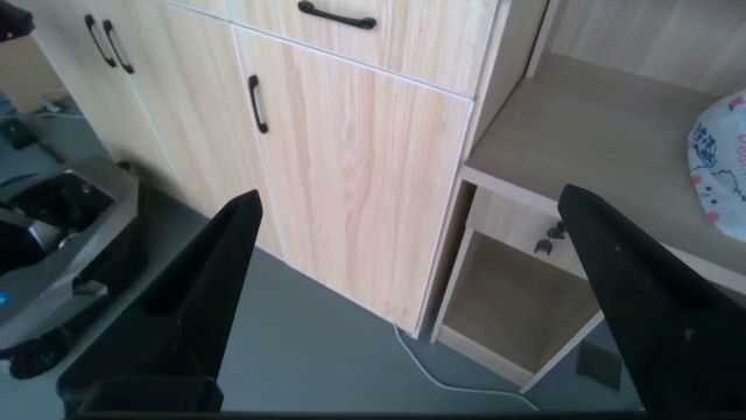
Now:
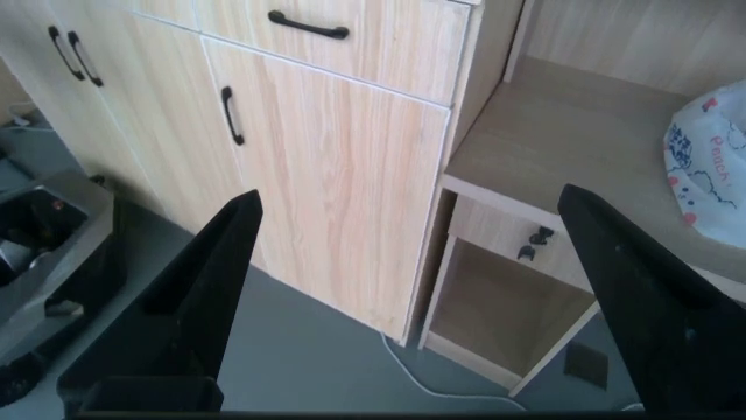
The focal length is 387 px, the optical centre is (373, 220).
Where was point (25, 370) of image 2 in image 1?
[52, 344]
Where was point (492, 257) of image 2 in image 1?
[507, 254]
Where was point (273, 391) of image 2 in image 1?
[286, 376]
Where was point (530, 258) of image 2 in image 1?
[547, 252]
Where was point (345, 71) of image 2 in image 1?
[371, 62]
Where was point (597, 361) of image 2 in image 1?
[609, 360]
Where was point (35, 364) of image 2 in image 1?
[61, 339]
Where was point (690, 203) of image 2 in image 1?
[713, 202]
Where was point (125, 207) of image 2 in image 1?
[149, 192]
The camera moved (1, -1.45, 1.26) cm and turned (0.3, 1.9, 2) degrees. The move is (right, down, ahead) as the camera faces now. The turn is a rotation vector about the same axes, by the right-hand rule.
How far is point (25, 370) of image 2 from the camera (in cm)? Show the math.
Same point in image 1: (52, 344)
Lens distortion: small
Corrected for the turn = (52, 344) rotated by (-0.3, -1.9, -2) degrees = (34, 362)
Shift in x = 34 - 25 = 9 px, too small to triangulate
Estimated depth ≈ 104.0 cm
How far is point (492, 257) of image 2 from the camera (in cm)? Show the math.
Same point in image 1: (507, 254)
Lens distortion: small
Corrected for the turn = (507, 254) rotated by (-0.3, -1.9, -2) degrees = (494, 251)
Shift in y = 251 - 257 = -6 px, too small to triangulate
Estimated depth ≈ 110.5 cm
